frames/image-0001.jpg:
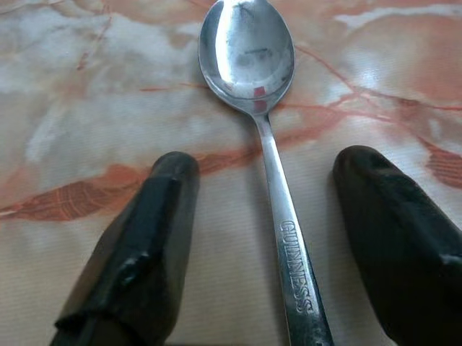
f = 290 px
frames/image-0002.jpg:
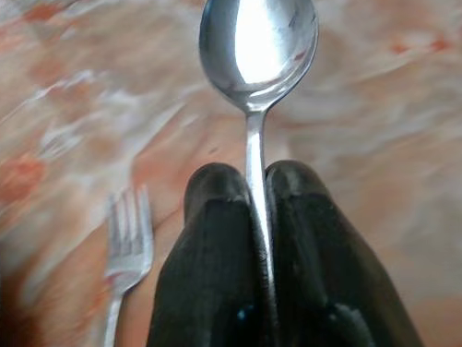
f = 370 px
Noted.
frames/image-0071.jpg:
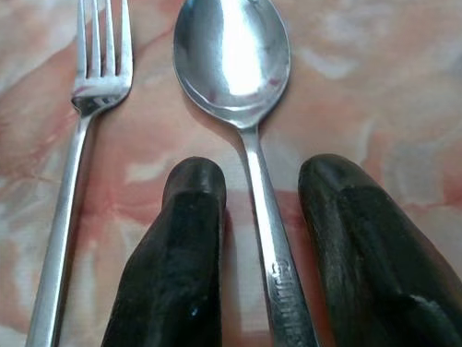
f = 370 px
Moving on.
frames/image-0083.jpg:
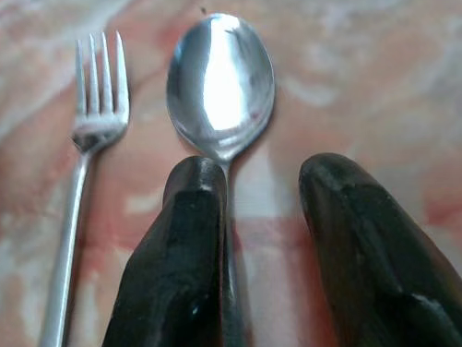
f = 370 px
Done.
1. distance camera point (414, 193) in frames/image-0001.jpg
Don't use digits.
seven centimetres
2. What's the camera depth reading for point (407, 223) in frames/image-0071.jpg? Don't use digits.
seven centimetres
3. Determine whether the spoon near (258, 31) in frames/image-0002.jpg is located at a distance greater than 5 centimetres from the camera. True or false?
true
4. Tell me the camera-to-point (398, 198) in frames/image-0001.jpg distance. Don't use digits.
seven centimetres
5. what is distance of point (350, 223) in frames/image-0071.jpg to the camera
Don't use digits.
seven centimetres
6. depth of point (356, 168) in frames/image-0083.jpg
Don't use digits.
nine centimetres
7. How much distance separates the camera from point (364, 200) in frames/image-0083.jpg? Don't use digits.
seven centimetres
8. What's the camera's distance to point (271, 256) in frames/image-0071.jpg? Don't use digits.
nine centimetres
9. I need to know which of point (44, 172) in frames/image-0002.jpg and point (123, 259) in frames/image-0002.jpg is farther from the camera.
point (44, 172) in frames/image-0002.jpg
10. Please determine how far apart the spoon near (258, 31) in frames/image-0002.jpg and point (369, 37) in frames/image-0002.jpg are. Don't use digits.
fourteen centimetres
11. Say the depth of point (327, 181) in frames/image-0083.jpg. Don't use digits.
eight centimetres
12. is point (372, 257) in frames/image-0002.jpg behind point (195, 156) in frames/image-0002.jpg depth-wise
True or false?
false
